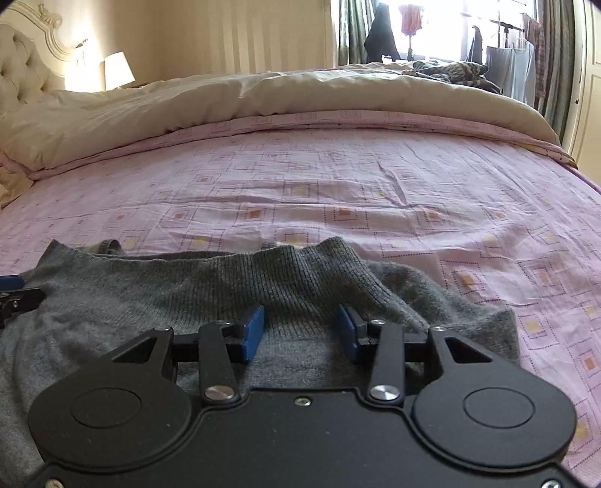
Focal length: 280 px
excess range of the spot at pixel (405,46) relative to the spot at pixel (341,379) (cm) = 142.4
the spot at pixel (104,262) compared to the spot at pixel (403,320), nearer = spot at pixel (403,320)
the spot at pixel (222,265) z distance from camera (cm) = 17.6
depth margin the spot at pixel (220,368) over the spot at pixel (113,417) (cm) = 2.6
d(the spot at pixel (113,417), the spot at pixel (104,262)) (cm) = 19.7
